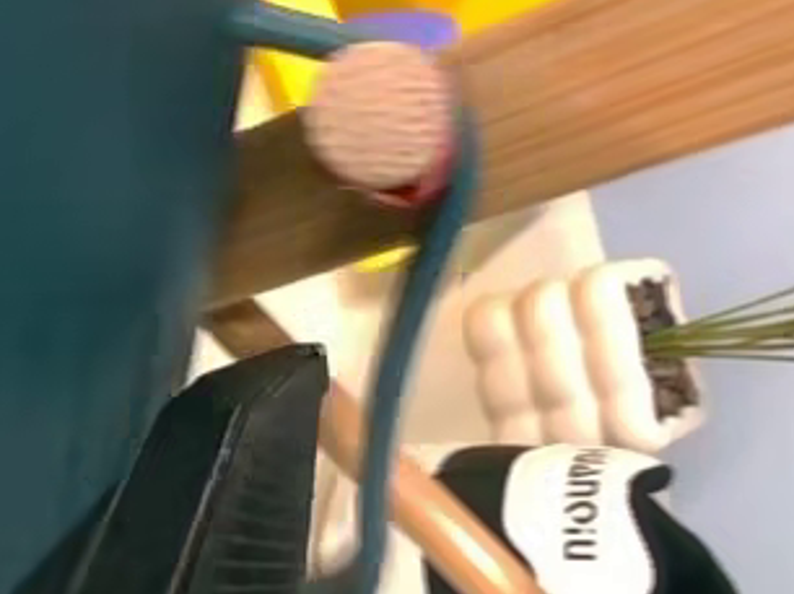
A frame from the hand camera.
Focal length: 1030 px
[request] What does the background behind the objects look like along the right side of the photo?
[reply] It is a plain, pale bluish-grey surface.
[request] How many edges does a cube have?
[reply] Twelve
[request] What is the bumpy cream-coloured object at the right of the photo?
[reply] A small planter
[request] Let me know the depth of the object at column 382, row 115. A rough figure will do. Use a full sentence.
[reply] The camera is separated from the object at column 382, row 115 by 0.11 m.
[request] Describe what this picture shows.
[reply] A tilted close-up shows a wooden plank, a round wooden end with a red edge, a blue-green cord, a bumpy cream planter with green blades, a copper-coloured rod and a black-and-white item with lettering, with dark shapes at the left.
